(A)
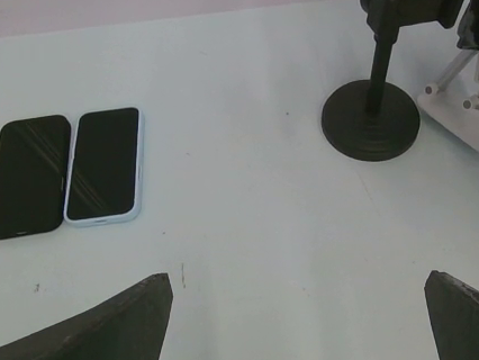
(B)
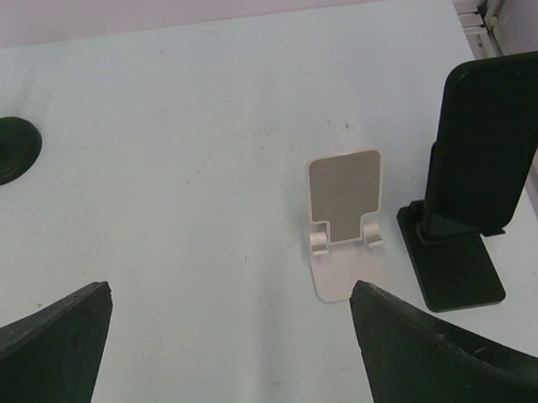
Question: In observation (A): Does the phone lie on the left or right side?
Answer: Left.

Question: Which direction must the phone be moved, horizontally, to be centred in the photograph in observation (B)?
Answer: Left.

